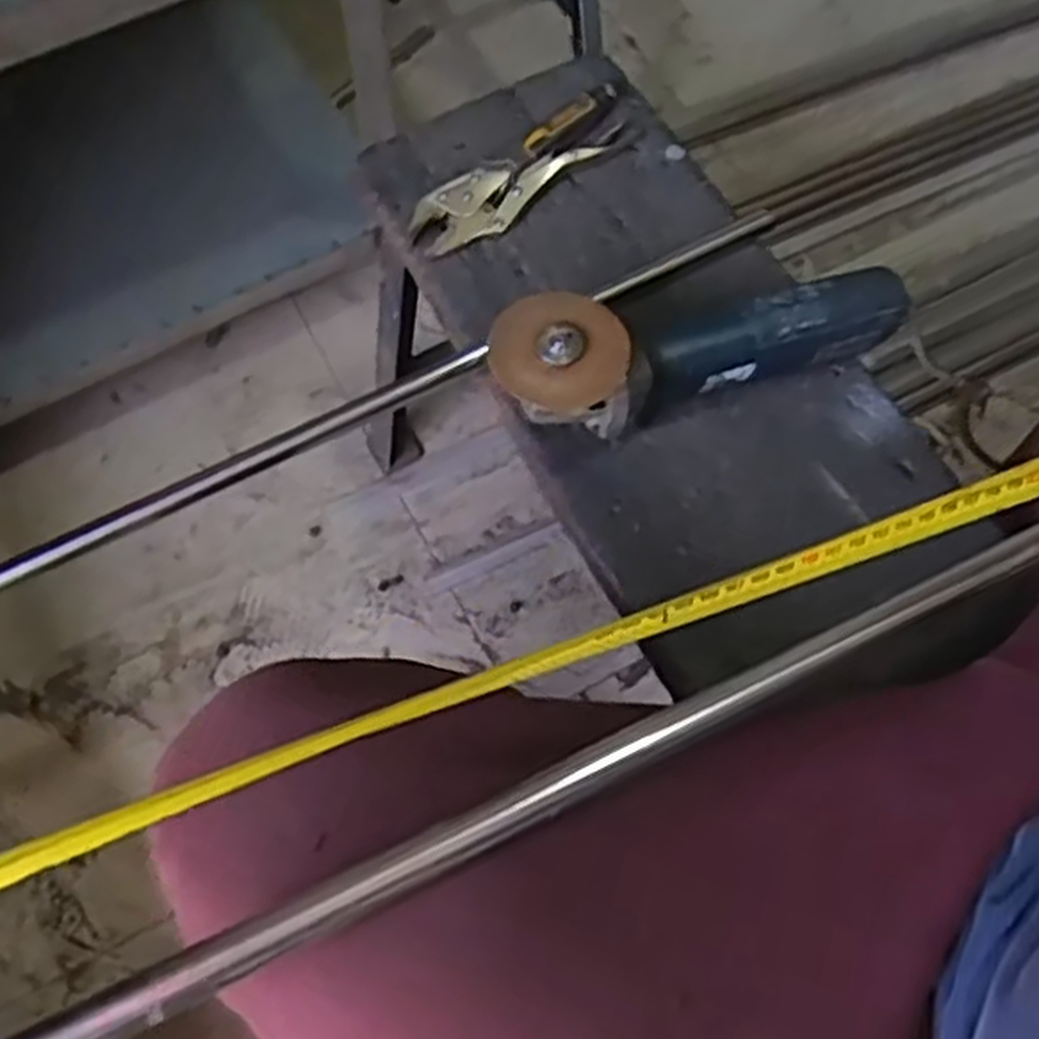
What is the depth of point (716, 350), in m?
0.649
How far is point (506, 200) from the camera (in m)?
0.802
